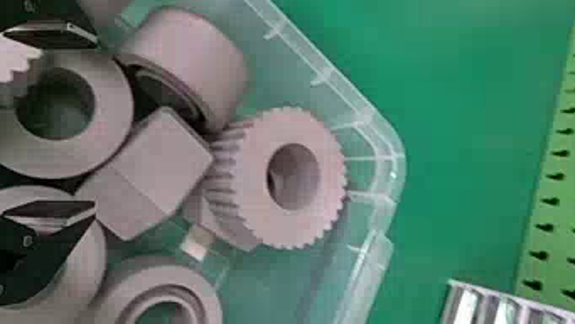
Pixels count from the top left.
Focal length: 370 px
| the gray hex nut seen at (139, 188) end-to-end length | 8.8 cm. |
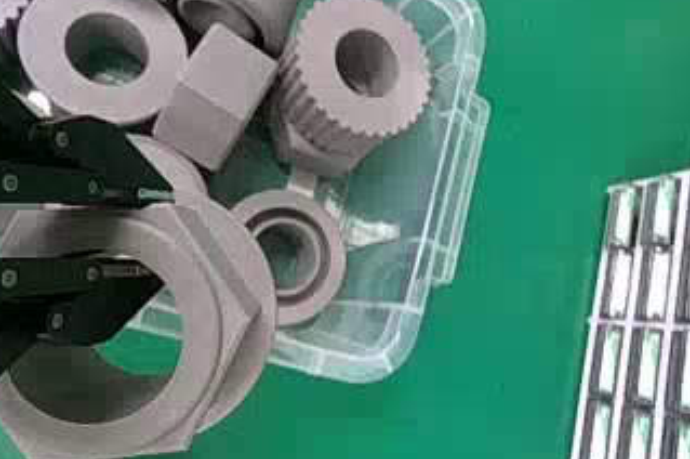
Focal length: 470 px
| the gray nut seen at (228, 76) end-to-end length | 8.4 cm. |
